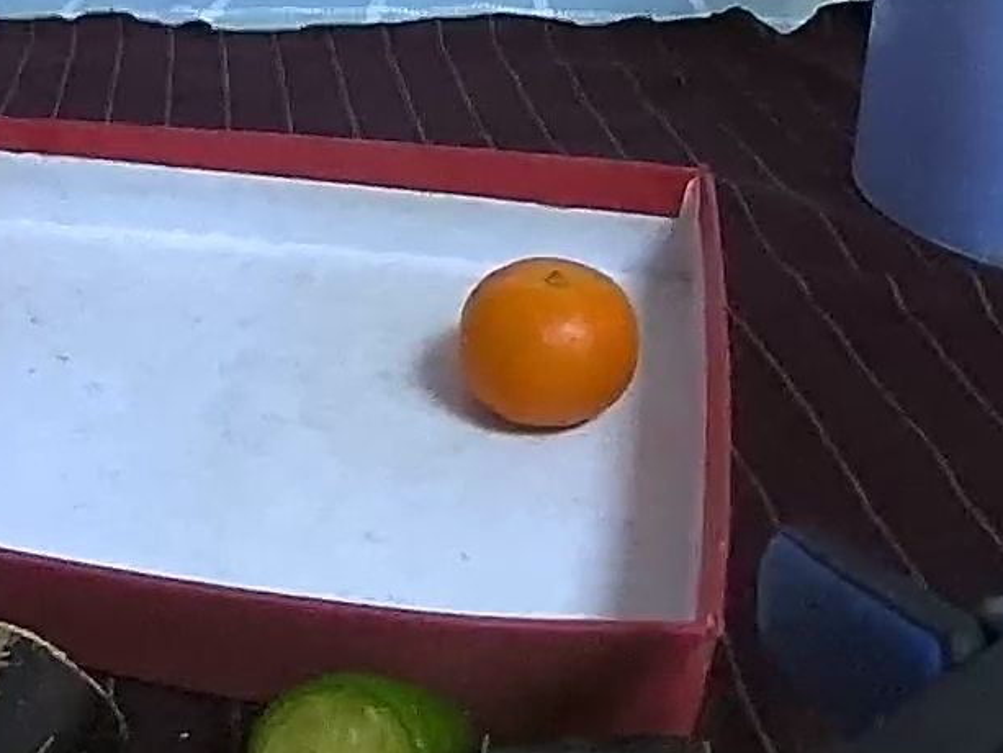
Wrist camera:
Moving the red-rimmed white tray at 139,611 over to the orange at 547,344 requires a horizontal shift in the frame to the right.
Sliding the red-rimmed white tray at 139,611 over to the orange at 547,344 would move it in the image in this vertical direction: up.
